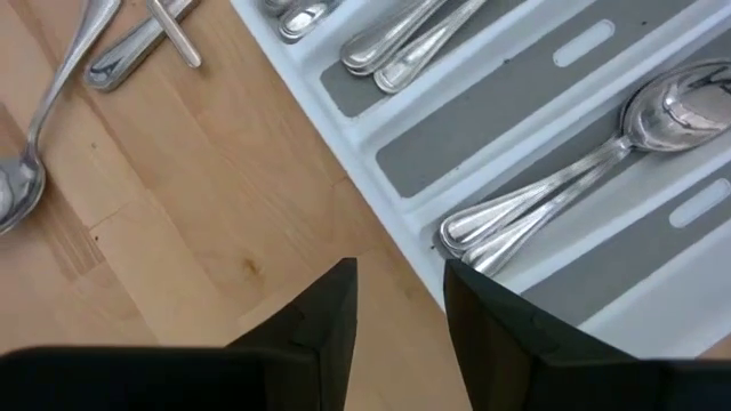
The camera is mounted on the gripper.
Camera's view: is rightward or leftward the way to push the thin curved handle at (394, 75) so it ends up touching the spoon at (21, 169)?
Answer: leftward
In the camera's view, which direction should the gripper travel to get farther from the spoon at (21, 169), left or right?
Answer: right
Scanning upward from the bottom edge of the image, which of the spoon at (21, 169) or the thin curved handle at (394, 75) do you hit first?
Answer: the spoon
If the image is covered over from the top downward, is the thin curved handle at (394, 75) hidden before the spoon at (21, 169)?
Answer: yes
